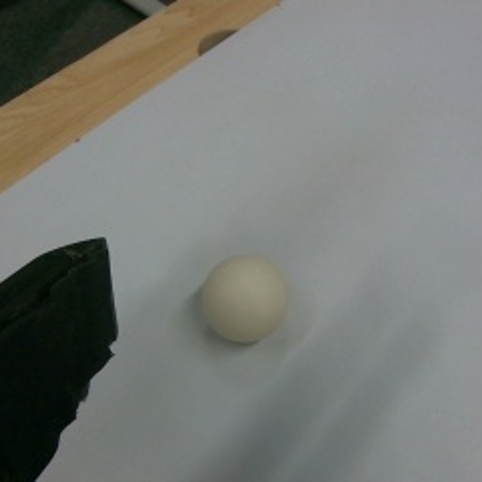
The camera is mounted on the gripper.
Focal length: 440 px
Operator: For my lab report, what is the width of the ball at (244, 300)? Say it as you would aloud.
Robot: Four centimetres
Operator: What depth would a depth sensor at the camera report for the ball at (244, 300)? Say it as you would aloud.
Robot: Nineteen centimetres
